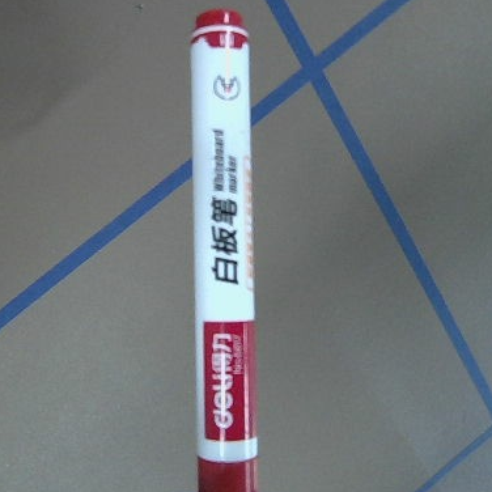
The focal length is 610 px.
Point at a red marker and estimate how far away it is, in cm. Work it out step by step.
Position in the image: (224, 249)
Edges: (195, 264), (253, 262)
Size in the image = √((253 − 195)² + (264 − 262)²) = 58 px
Actual size ≈ 1.4 cm
Depth = focal length × actual size ÷ size in the image = 610 × 1.4 ÷ 58 = 14.7 cm
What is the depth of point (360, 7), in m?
0.376
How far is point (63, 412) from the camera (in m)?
0.415
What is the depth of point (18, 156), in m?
0.343
